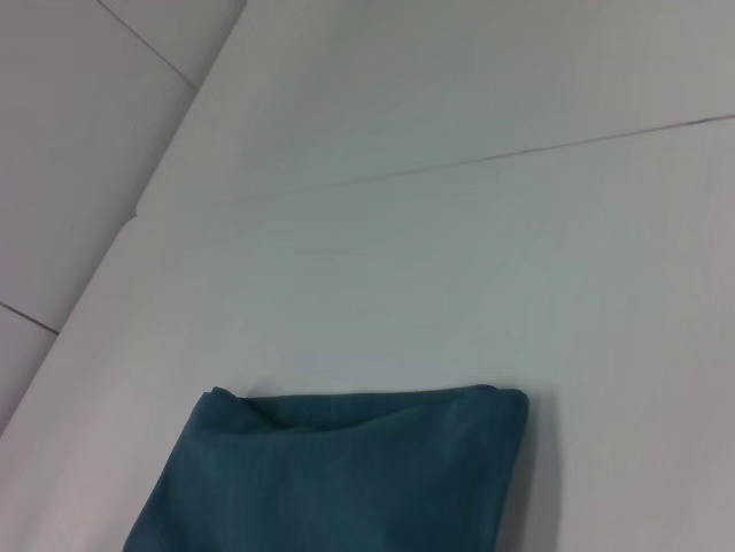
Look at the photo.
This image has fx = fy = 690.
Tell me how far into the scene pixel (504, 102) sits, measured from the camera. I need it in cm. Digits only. 51.7
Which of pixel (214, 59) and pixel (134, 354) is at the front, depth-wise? pixel (134, 354)
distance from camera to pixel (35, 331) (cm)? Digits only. 83.7
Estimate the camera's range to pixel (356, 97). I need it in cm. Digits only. 67.0
